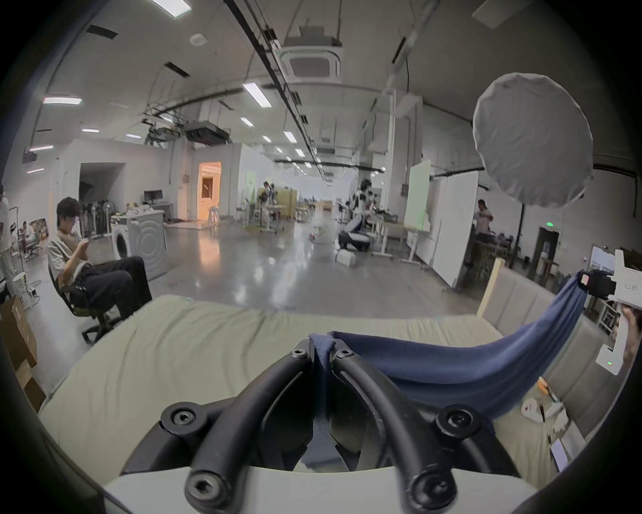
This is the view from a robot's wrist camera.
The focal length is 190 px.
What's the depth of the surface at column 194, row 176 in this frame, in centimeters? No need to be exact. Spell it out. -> Five hundred seventy-six centimetres
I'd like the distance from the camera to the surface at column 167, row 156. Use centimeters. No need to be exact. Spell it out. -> Four hundred eighty-seven centimetres
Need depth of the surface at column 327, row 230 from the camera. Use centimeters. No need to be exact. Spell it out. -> Five hundred ninety-four centimetres
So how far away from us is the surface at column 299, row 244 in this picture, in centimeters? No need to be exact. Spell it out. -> Four hundred twenty-eight centimetres
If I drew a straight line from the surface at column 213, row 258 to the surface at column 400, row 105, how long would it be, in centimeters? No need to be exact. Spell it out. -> Five hundred eleven centimetres
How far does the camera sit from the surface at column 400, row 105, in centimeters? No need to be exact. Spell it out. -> Three hundred twenty-five centimetres
